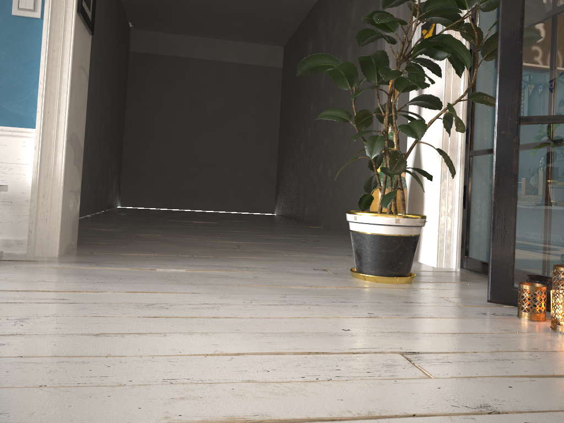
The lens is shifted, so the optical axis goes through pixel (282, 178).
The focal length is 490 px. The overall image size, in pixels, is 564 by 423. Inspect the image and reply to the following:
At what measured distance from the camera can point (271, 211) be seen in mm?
8634

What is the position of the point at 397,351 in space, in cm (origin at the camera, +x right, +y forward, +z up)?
(27, 114, -40)

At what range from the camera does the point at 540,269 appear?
1654mm

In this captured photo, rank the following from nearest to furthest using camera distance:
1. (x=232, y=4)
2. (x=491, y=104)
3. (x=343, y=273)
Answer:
1. (x=491, y=104)
2. (x=343, y=273)
3. (x=232, y=4)

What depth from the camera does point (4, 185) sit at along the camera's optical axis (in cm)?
218

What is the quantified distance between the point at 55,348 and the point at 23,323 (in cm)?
23

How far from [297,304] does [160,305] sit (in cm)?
44

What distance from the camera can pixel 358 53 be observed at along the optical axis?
484cm

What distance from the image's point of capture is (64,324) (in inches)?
47.8

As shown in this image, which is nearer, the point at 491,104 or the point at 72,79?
the point at 491,104

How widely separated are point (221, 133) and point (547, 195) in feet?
23.5

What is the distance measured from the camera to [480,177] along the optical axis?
2595mm

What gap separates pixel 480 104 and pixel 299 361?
2.06 m

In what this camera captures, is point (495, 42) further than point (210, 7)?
No

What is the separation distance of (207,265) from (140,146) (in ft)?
20.7

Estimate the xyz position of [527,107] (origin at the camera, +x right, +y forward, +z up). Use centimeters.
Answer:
(86, 171, 25)

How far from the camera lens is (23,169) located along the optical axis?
2296mm

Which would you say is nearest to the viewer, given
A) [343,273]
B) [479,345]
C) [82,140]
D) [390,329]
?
[479,345]

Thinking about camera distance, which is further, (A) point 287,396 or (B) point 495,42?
(B) point 495,42

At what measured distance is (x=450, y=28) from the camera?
2243mm

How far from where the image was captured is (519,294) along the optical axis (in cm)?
159

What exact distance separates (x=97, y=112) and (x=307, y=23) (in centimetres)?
323

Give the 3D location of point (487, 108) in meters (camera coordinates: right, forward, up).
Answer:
(1.08, 2.57, 0.37)
